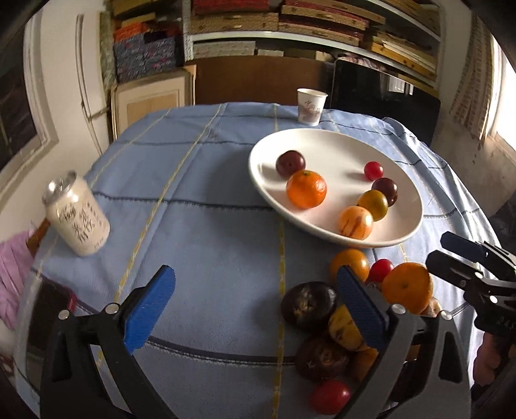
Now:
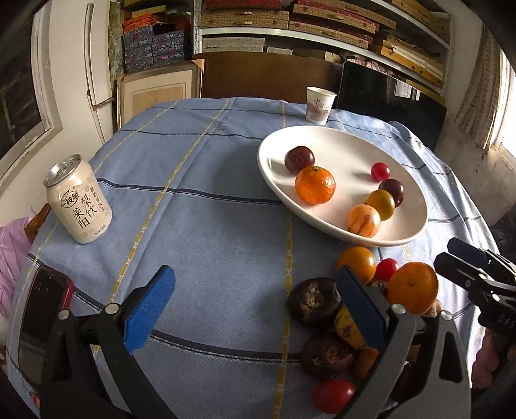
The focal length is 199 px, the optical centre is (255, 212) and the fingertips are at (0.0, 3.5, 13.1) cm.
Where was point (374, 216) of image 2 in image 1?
[366, 217]
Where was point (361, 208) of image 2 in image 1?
[352, 210]
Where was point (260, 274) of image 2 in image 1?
[254, 280]
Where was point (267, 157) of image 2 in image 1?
[258, 163]
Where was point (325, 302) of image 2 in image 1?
[318, 306]
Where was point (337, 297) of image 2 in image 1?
[330, 301]
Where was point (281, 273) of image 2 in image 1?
[274, 278]
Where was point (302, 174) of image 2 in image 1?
[293, 179]
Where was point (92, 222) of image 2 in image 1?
[90, 235]
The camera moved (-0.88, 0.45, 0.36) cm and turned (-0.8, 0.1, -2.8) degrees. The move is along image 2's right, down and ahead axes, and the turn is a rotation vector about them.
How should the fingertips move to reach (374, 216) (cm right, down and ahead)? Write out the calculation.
Match in image 1: (366, 217)
Lens distortion: too large to triangulate
Depth ≈ 17.4 cm
Right of the camera ≈ 12.0 cm
Down from the camera ≈ 0.4 cm
Offset = (right, down, depth) − fingertips = (12.0, 0.4, 17.4) − (0.0, 3.5, 13.1) = (12.0, -3.1, 4.3) cm
Is that point where the fingertips would close? no
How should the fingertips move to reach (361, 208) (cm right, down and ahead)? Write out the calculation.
Match in image 1: (352, 210)
Lens distortion: too large to triangulate
Depth ≈ 18.3 cm
Right of the camera ≈ 10.9 cm
Down from the camera ≈ -0.5 cm
Offset = (right, down, depth) − fingertips = (10.9, -0.5, 18.3) − (0.0, 3.5, 13.1) = (10.9, -4.0, 5.2) cm
Is that point where the fingertips would close? no
